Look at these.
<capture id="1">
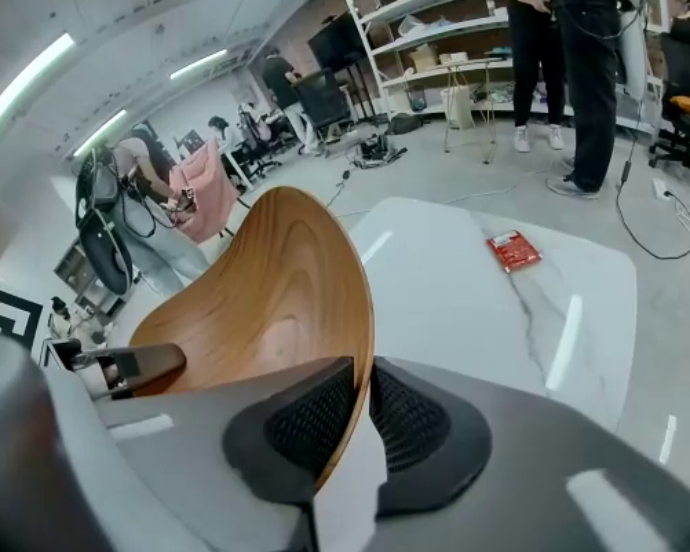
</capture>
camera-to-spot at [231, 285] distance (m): 0.224
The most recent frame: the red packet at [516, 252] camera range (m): 0.242
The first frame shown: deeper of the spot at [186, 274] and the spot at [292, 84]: spot at [292, 84]
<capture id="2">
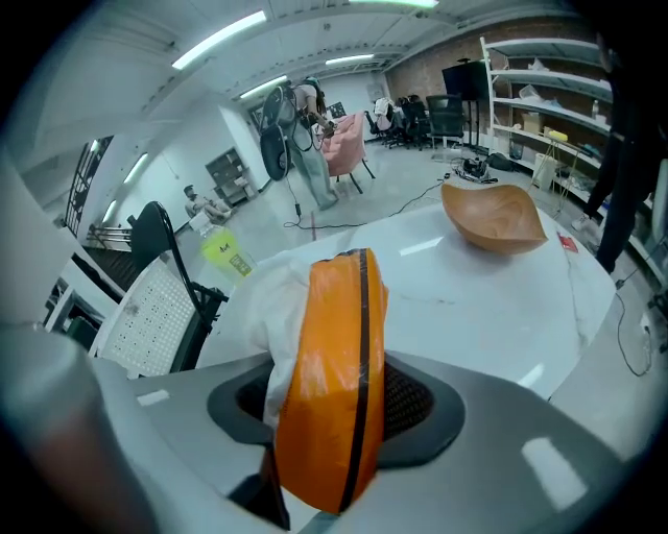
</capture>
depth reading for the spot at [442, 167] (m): 1.637
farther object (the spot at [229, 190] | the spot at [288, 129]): spot at [229, 190]
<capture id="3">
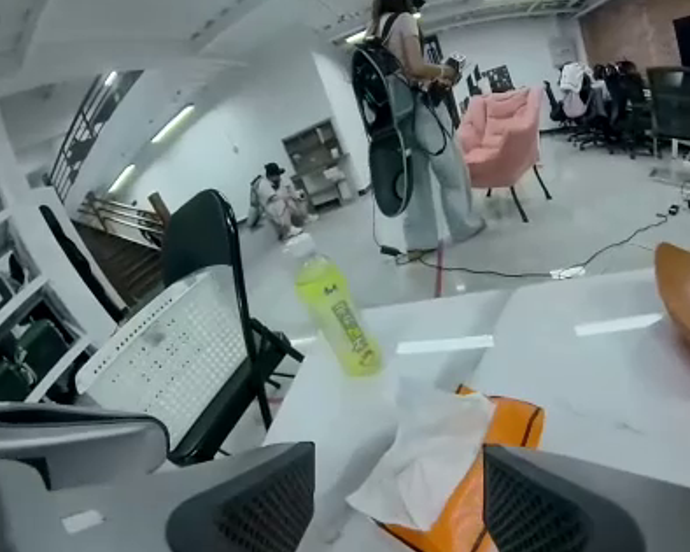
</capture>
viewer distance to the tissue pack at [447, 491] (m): 0.146
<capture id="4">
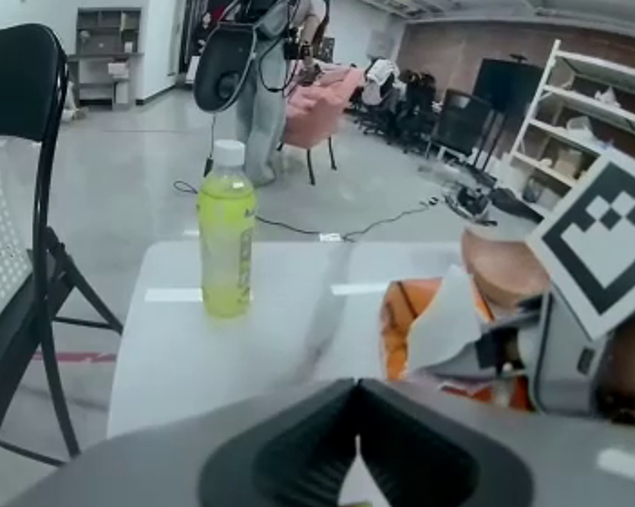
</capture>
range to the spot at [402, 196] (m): 2.082
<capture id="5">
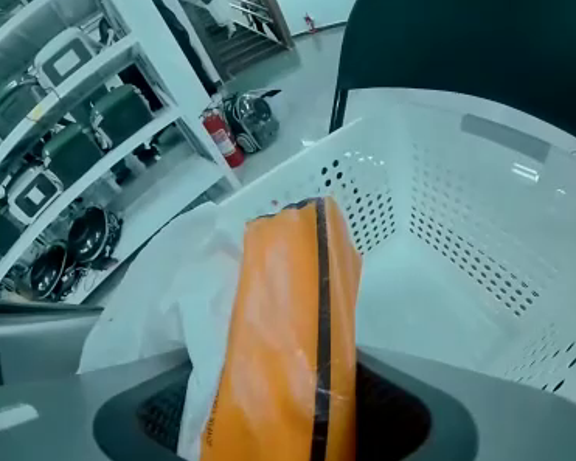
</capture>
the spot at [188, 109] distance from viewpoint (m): 1.119
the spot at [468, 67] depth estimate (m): 0.178
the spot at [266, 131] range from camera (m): 1.610
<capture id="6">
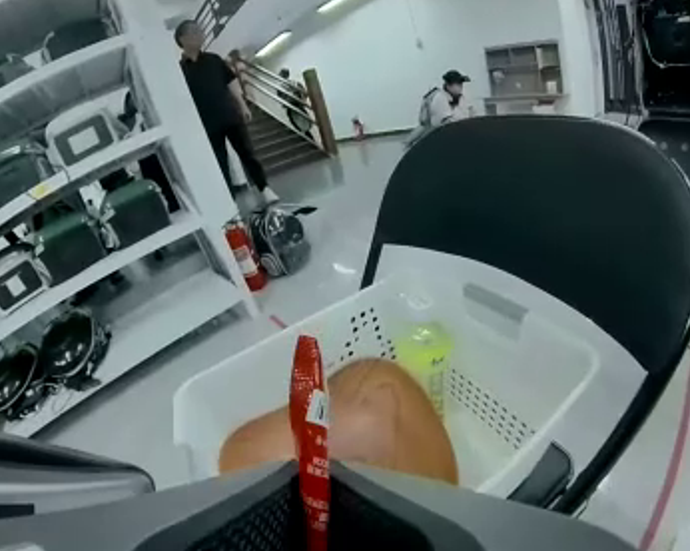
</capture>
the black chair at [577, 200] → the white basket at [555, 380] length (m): 0.175
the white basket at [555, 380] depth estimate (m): 0.253
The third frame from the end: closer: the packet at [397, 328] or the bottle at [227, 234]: packet
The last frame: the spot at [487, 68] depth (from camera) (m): 3.157
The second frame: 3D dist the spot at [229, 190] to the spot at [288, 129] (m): 3.212
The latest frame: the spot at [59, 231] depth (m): 0.943
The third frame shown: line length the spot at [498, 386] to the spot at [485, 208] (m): 2.005
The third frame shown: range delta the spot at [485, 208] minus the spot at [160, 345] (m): 1.456
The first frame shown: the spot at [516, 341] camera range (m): 0.190
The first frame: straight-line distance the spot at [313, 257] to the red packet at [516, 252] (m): 0.280
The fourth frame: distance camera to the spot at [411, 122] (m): 3.636
